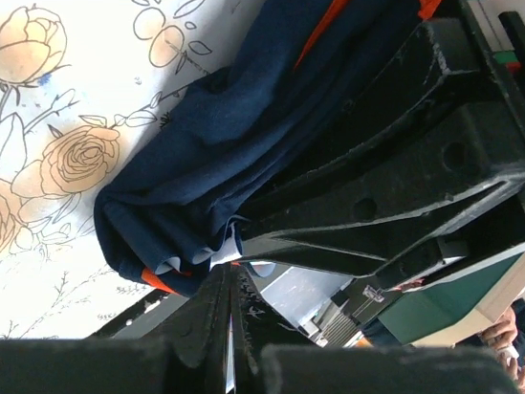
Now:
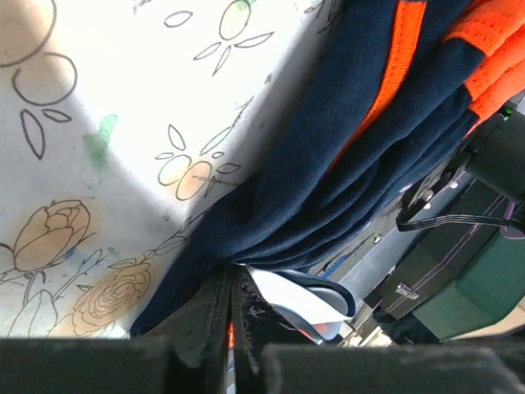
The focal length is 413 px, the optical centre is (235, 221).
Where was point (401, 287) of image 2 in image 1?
[368, 289]
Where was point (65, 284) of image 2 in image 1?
[37, 117]
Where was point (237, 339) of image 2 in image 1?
on the gripper
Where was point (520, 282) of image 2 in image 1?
[479, 286]
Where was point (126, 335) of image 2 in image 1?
[91, 218]
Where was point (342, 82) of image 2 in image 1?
out of view
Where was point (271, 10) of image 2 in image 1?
out of view
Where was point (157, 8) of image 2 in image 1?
out of view
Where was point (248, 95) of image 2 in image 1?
out of view
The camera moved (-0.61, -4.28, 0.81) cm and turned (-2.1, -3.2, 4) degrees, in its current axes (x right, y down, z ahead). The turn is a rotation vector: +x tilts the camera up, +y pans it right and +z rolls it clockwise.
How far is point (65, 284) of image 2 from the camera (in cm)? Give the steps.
In image 1: (37, 117)
Lens distortion: small
With the camera's turn undone = (37, 117) rotated by (2.1, 3.2, -4) degrees = (56, 117)
Disparity in y = 117 - 284 = -167 px
Pixels from centre = 117 - 221 = -104 px
Depth = (focal length * move down - pixels from centre * move ahead) / disparity = (413 * (-4.28) - (-104) * 0.81) / (-167) = (-1767.64 - (-84.24)) / (-167) = -1683.4 / (-167) = 10.1 cm
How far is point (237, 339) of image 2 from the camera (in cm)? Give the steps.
In image 1: it moves with the camera, so can't triangulate
Depth: about 8.1 cm
